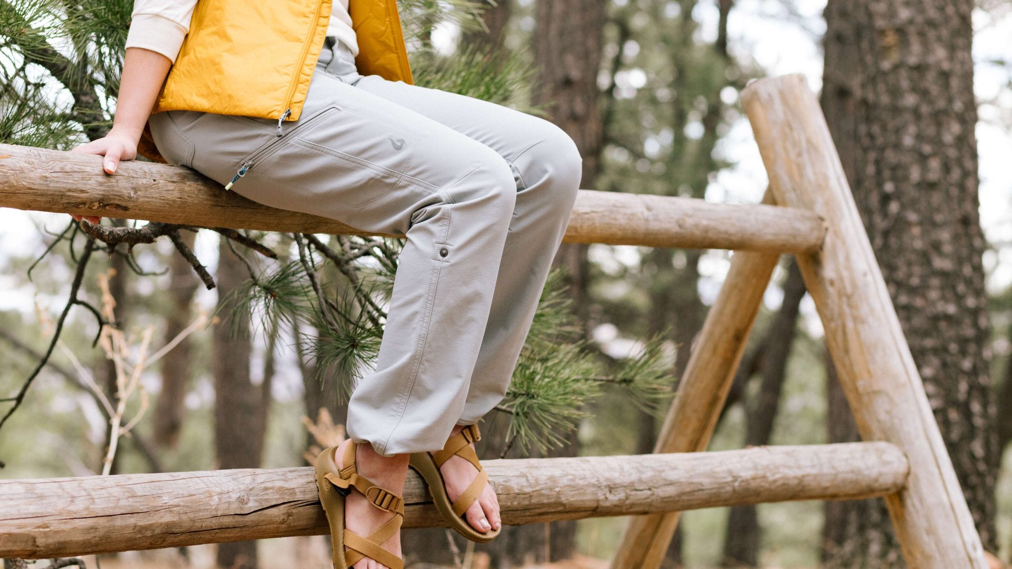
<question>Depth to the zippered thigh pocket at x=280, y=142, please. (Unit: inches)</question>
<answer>around 67.0 inches</answer>
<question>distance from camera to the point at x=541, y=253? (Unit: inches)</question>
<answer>around 72.3 inches</answer>
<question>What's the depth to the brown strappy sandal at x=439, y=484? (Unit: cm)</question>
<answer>around 176.7 centimeters</answer>
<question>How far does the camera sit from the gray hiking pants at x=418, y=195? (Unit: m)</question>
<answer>around 1.696 meters</answer>
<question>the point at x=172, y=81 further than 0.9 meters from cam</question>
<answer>yes</answer>
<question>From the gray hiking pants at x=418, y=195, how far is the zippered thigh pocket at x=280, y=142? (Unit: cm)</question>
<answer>around 21.7 centimeters</answer>
